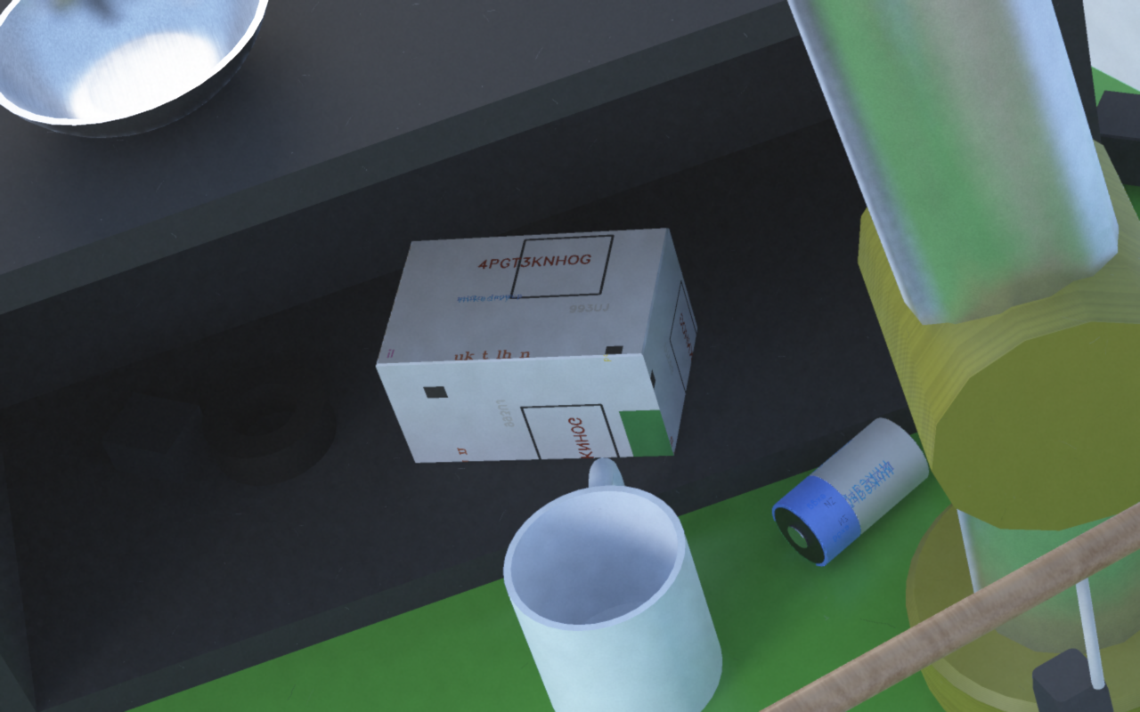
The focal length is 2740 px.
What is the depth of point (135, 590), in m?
1.21
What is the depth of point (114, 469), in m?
1.26
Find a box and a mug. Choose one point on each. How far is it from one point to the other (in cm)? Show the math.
Box: pixel (540, 347), depth ≈ 116.1 cm
Mug: pixel (606, 578), depth ≈ 114.4 cm
Gap in the image plane ≈ 10.1 cm
Depth gap = 116.1 - 114.4 = 1.7 cm
Straight-line distance = √(gap in the image plane² + depth gap²) = √(10.1² + 1.7²) = 10.2 cm
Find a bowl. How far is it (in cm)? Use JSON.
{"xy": [120, 60], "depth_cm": 108.0}
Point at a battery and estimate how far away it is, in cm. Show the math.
Location: (850, 491)
Edge pixels: (825, 462), (876, 520)
Apparent span = √((876 - 825)² + (520 - 462)²) = 77 px
Actual span ≈ 3.2 cm
Depth = focal length × actual span / apparent span = 2740 × 3.2 / 77 = 113.9 cm
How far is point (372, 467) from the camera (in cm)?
122.7
